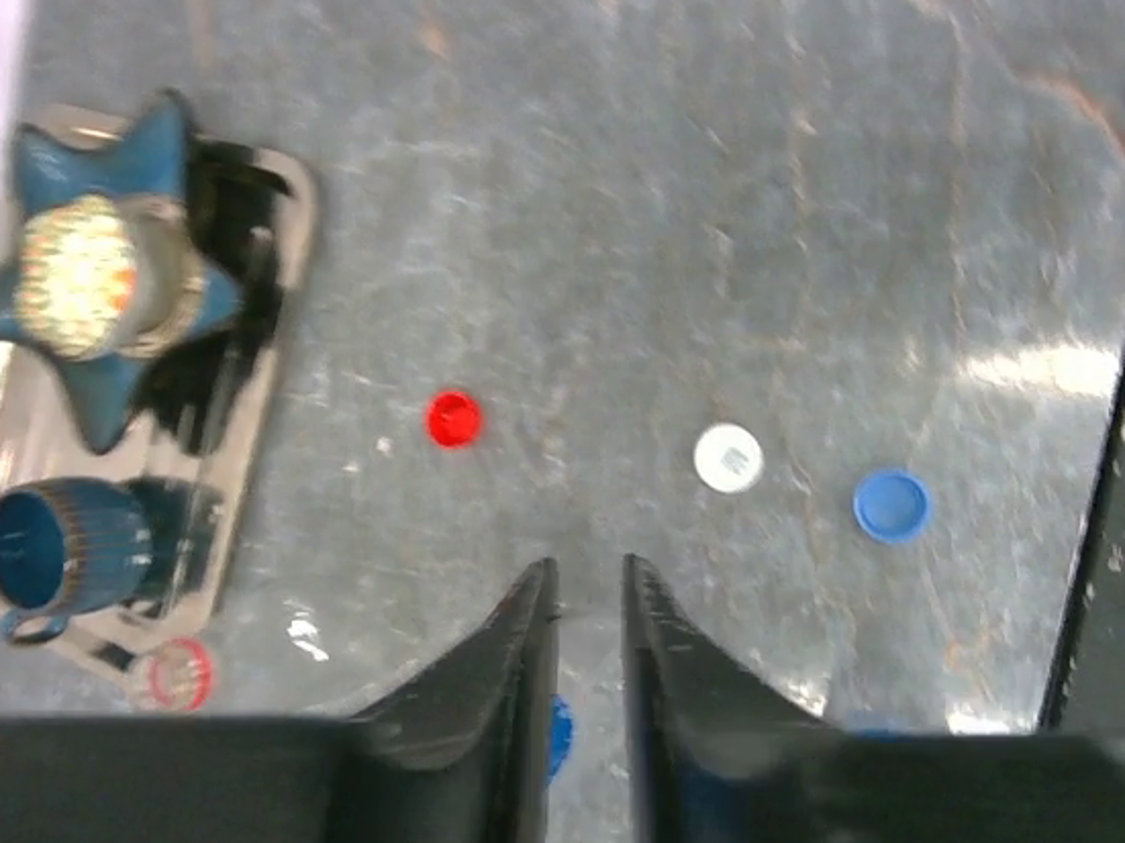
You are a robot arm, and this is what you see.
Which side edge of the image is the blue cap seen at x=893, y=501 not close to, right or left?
left

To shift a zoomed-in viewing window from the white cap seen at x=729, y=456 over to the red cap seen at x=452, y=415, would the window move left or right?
left

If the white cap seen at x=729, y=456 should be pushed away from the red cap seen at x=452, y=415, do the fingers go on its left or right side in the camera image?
left

